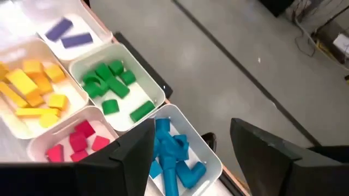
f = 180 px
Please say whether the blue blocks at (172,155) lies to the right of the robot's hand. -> No.
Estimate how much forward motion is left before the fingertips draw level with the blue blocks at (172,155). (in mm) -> Approx. 245mm.
